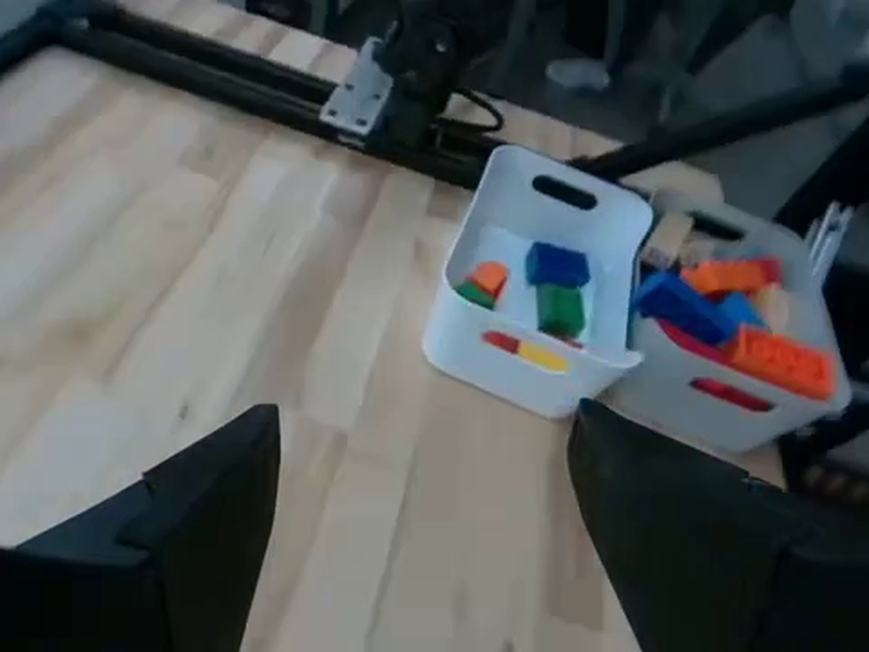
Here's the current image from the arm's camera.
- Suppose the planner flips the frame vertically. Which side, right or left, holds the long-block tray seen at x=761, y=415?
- right
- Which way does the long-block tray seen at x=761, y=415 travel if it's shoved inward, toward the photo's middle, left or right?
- left
